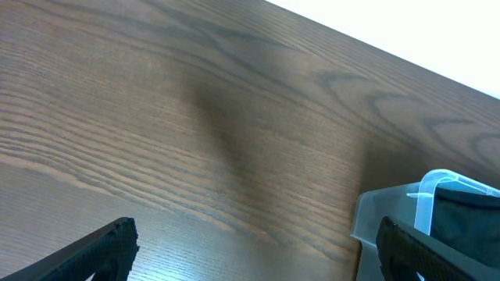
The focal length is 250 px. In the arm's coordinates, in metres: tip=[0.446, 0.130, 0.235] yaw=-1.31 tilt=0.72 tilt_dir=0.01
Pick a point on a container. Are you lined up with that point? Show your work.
Container: at (403, 202)
Spot straight below the gripper: (210, 211)
Offset right in the picture: about 0.196 m
Offset up in the picture: about 0.012 m
Picture right, in the arm's axes = (cos(yaw), sin(yaw)) = (cos(-1.31), sin(-1.31)) = (0.258, -0.966)
Picture up, in the arm's axes = (-sin(yaw), cos(yaw)) = (0.966, 0.258)
Move = offset right * picture right + offset up * picture up = 0.196 * (0.258, -0.966) + 0.012 * (0.966, 0.258) = (0.062, -0.186) m
Target = tip + move = (0.446, 0.130) + (0.062, -0.186) = (0.508, -0.056) m
Length of the move = sqrt(0.062^2 + (-0.186)^2) = 0.196 m
Lined up (within 0.02 m)? 0.196 >= 0.02, so no
